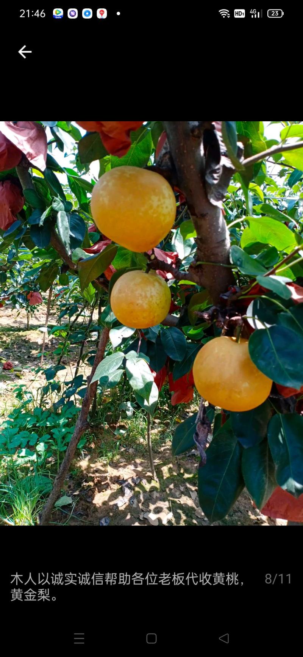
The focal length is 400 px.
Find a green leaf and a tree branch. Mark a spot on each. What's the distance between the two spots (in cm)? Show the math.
Green leaf: pixel (220, 475), depth ≈ 46.8 cm
Tree branch: pixel (77, 432), depth ≈ 101.1 cm
Difference across the image ≈ 28.6 cm
Depth difference = 101.1 − 46.8 = 54.3 cm
Distance = √(difference across the image² + depth difference²) = √(28.6² + 54.3²) = 61.4 cm
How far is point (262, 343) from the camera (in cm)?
35.5
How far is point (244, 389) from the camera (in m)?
0.352
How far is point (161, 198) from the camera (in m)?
0.333
